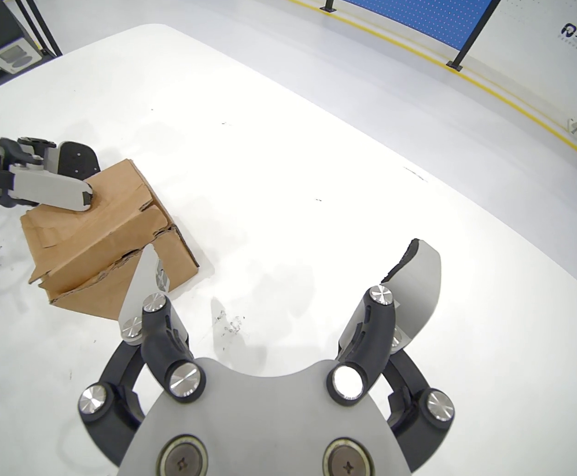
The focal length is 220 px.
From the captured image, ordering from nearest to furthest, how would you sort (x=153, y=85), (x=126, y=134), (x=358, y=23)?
(x=126, y=134) → (x=153, y=85) → (x=358, y=23)

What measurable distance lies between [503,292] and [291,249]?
0.781 ft

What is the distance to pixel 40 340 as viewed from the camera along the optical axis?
0.558 ft

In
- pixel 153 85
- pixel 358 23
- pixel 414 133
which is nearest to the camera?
pixel 153 85

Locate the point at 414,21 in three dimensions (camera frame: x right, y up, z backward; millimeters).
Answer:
(1119, 1905, -1822)

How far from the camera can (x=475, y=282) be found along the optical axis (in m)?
0.24

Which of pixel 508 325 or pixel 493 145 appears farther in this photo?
pixel 493 145

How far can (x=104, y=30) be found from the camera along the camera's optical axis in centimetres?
159.3

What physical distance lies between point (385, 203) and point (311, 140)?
13.2cm

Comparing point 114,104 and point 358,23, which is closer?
point 114,104

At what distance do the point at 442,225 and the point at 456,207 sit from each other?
0.04 m

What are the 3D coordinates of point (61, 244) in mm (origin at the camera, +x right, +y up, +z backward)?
(-145, -5, -130)

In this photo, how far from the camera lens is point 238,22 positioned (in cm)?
184.9

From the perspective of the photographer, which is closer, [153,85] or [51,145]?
[51,145]

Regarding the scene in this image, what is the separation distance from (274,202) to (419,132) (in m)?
1.56

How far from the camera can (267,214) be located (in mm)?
249

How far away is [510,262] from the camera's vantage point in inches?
10.22

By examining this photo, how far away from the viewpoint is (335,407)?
5.6cm

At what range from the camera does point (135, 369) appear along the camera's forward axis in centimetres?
7.6

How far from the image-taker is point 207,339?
0.19 m

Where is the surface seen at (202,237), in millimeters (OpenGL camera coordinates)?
(-93, 0, -228)

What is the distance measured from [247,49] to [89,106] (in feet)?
6.13

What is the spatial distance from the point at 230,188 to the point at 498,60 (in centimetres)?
264.8
